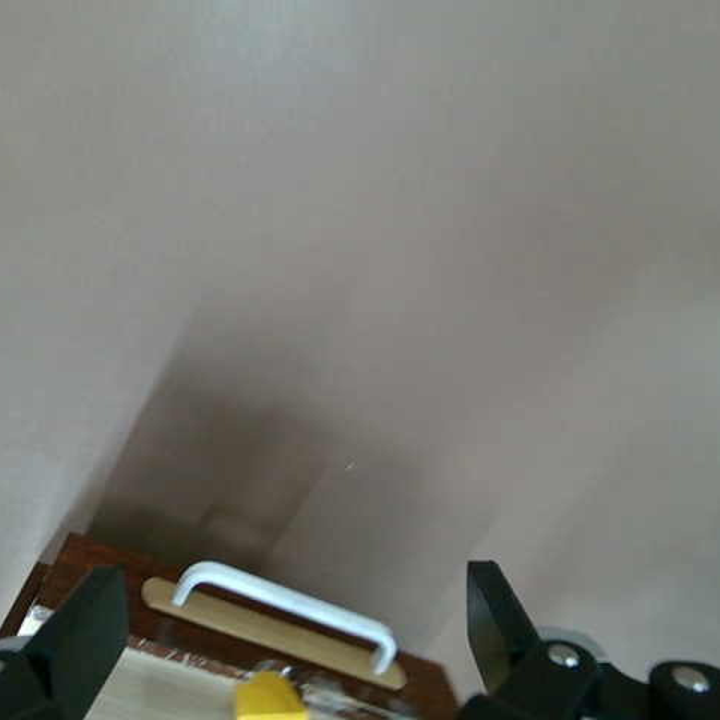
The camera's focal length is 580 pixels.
Question: how far forward must the claw go to be level with the yellow block at (264, 698)
A rough figure will do.
Answer: about 0.19 meters

Question: In the wrist cam, what up/down offset separates the end effector's pointing axis from the yellow block at (264, 698)? A rough figure will do.
Answer: down: 0.18 meters

Question: Determine the lateral and vertical displacement of the end effector required to align it with the handle at (215, 573) in the gripper frame. A rough figure will do.
Answer: left: 0.07 meters and down: 0.10 meters

Question: How far must the arm move sideways so the gripper is aligned with the yellow block at (264, 698)? A rough figure will do.
Answer: left: 0.03 meters

Question: From where this photo was taken, how far away is the handle at (215, 573)? A rough figure will do.
Answer: about 0.38 meters

